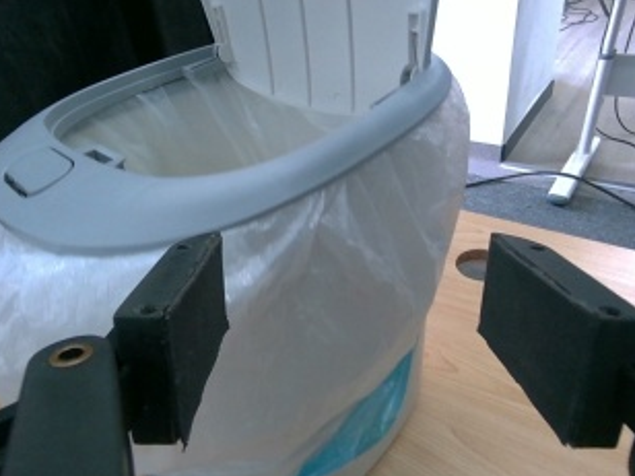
lens-to-point at (83,122) distance	25 centimeters
the point at (155,34) to the point at (565,178) dist	149 centimeters
dist the point at (337,417) to the point at (83,122)	21 centimeters
depth reading for the point at (31,396)	6 centimeters
Euclidean the point at (31,396)–the point at (574,223)	163 centimeters
the point at (576,196) distance from viewpoint	155 centimeters
far object the point at (574,223) vs the point at (337,417)	The point at (574,223)
